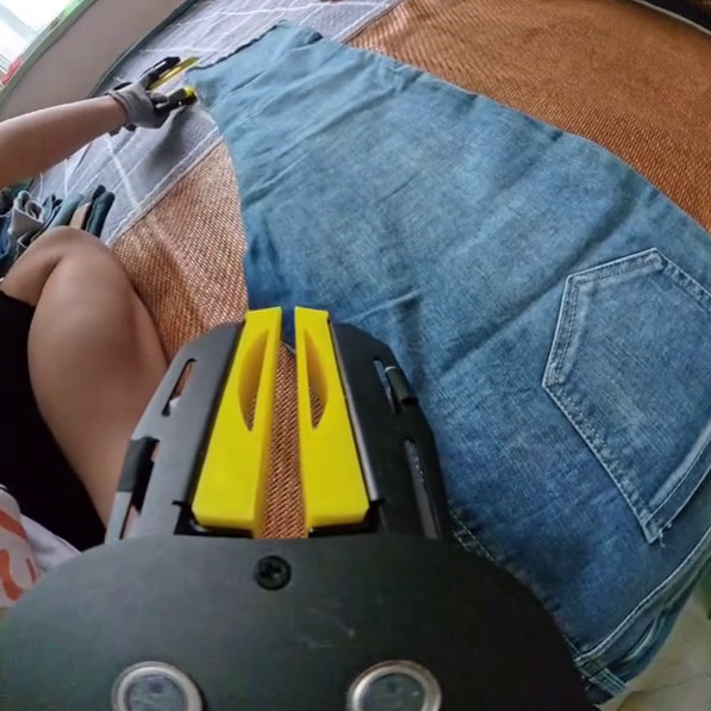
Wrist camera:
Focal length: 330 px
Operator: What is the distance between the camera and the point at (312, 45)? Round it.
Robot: Its depth is about 39 cm.
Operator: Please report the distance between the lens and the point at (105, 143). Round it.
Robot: Maybe 57 cm.
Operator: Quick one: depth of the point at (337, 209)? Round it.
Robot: Depth: 27 cm.
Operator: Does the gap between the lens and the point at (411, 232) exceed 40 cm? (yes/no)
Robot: no
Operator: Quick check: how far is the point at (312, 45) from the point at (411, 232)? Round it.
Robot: That's roughly 44 cm.
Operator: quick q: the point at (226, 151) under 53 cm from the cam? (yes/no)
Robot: yes
